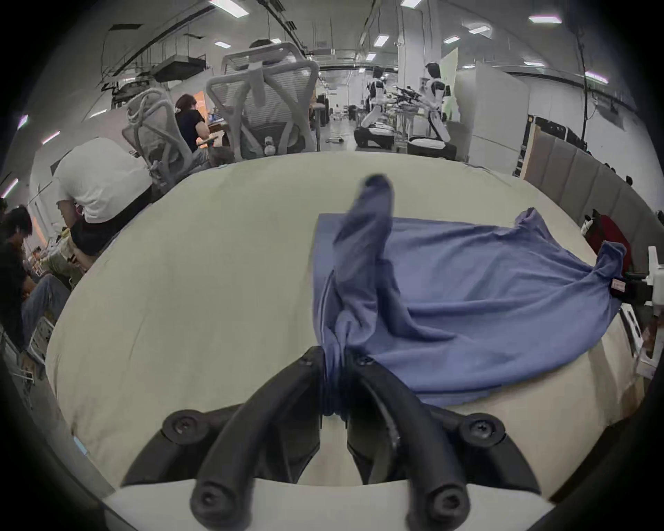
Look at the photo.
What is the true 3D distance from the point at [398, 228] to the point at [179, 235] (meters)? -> about 0.485 m
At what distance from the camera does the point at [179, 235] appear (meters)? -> about 0.376 m
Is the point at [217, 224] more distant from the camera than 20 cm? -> yes
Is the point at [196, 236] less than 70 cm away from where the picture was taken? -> yes
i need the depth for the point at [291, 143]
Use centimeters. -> about 91.8 cm
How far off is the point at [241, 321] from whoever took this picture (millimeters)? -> about 215 mm
